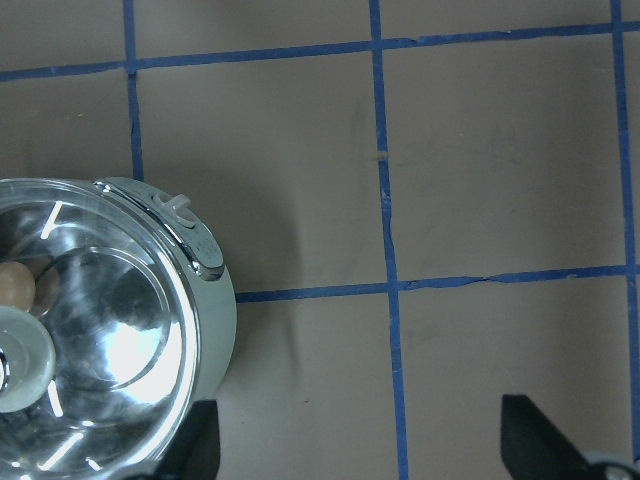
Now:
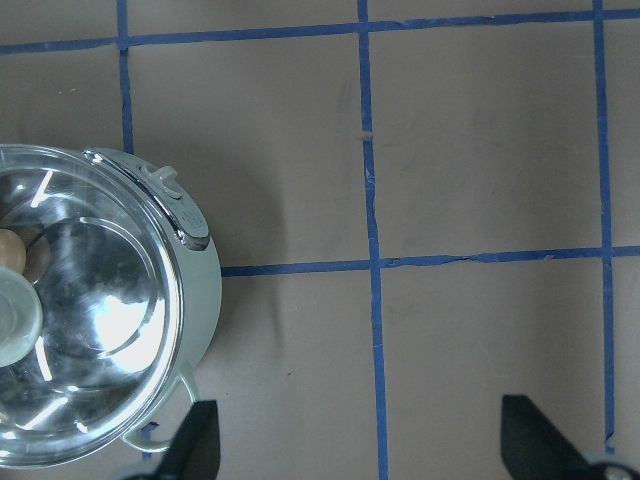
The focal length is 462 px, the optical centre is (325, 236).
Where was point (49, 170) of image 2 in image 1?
[58, 202]
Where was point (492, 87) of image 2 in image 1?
[509, 103]
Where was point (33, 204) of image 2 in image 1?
[42, 235]
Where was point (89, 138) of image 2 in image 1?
[97, 164]
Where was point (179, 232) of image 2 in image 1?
[194, 263]
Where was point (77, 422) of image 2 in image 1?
[90, 460]
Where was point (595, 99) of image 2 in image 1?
[615, 113]
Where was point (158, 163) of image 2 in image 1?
[171, 191]
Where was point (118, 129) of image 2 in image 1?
[127, 154]
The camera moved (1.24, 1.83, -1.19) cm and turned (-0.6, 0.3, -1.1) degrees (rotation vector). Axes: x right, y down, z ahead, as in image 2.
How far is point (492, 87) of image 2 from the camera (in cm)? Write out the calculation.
Same point in image 1: (509, 103)
Lens distortion: small
Corrected for the turn = (509, 103) rotated by (0.6, -0.3, 1.1) degrees = (509, 102)
Disparity in x = 509 - 492 = 17 px
Pixels from centre = 509 - 325 = 184 px
Depth = (focal length · move right - pixels from centre · move ahead) / disparity = (462 · 1.24 - 184 · (-1.19)) / 17 = (572.88 - (-218.96)) / 17 = 791.84 / 17 = 46.6 cm
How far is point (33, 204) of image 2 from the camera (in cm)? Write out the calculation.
Same point in image 1: (42, 235)
Lens distortion: small
Corrected for the turn = (42, 235) rotated by (0.6, -0.3, 1.1) degrees = (39, 225)
Disparity in y = 225 - 204 = 21 px
Pixels from centre = 225 - 236 = -11 px
Depth = (focal length · move down - pixels from centre · move ahead) / disparity = (462 · 1.83 - (-11) · (-1.19)) / 21 = (845.46 - 13.09) / 21 = 832.37 / 21 = 39.6 cm
